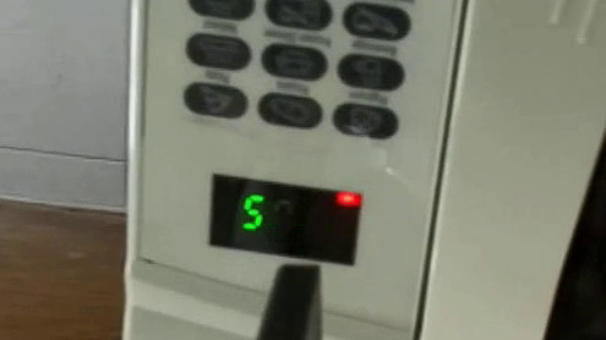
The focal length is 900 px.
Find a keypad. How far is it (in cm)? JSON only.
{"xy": [299, 11], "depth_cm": 19.4}
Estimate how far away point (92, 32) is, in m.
0.547
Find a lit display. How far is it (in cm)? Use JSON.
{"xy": [304, 225], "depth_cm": 20.8}
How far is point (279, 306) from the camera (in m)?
0.138
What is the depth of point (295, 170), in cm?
20.4
